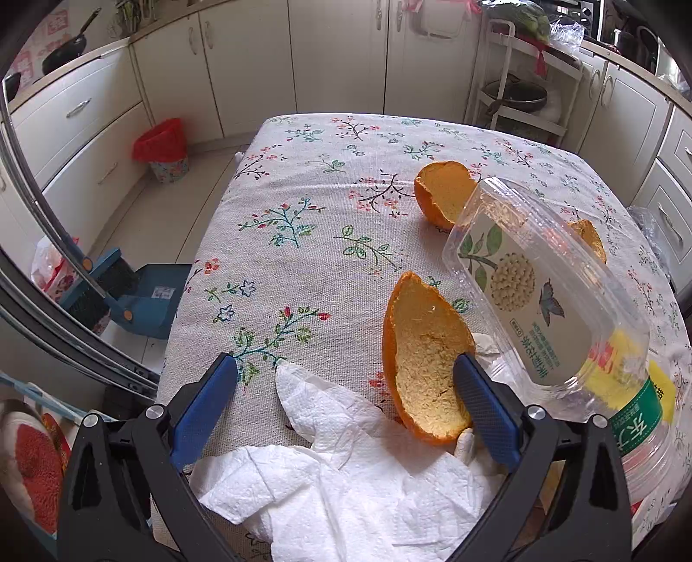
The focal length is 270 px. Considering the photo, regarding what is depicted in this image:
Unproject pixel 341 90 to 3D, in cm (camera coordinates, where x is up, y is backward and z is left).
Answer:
(78.0, -88.5, 1.0)

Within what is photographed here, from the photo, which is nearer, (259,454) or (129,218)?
(259,454)

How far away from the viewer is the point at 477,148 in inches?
9.36

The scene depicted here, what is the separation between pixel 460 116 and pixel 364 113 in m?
0.433

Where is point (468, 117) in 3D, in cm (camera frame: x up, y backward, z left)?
(71.4, -91.1, -54.4)

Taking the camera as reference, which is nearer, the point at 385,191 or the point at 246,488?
the point at 246,488

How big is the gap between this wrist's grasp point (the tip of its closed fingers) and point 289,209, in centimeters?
9.9

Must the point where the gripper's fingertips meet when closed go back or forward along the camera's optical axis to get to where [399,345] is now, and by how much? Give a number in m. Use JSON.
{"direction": "back", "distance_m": 0.035}

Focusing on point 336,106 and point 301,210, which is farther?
point 336,106

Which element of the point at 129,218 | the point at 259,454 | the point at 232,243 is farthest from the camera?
the point at 129,218

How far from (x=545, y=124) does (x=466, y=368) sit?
1.123 metres

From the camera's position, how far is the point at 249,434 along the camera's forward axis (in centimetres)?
9.4

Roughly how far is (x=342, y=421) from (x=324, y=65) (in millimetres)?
1143

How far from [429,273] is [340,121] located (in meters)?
0.212

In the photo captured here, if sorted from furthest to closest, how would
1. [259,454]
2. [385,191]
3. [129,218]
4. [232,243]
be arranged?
[129,218], [385,191], [232,243], [259,454]

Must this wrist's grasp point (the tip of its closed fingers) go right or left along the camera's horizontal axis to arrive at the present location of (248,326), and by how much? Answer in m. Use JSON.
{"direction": "left", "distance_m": 0.047}

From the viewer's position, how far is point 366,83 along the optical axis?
854 millimetres

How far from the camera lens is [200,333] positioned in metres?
0.120

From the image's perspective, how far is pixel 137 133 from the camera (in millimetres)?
797

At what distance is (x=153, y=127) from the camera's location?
33.72 inches

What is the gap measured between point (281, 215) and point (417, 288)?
106 millimetres

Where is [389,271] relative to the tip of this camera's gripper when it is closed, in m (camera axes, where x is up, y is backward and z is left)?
(0.040, -0.013, -0.025)

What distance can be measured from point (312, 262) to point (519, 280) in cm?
10.5

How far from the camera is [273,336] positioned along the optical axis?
0.121 meters

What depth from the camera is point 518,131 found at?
0.730 meters

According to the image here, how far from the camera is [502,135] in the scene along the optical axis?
271mm

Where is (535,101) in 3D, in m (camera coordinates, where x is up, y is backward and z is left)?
(0.644, -0.596, -0.685)
